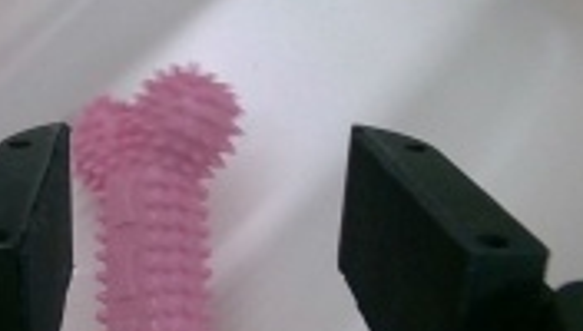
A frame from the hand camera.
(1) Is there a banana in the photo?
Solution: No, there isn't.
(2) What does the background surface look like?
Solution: A plain, whitish surface
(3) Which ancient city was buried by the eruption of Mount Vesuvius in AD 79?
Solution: Pompeii was buried by the eruption of Mount Vesuvius in AD 79.
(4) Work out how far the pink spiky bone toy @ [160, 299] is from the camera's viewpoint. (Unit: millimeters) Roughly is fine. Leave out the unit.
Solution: 200
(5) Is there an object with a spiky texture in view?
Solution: Yes, there is a pink object covered in small spikes.
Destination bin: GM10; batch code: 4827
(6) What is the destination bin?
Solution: GM10
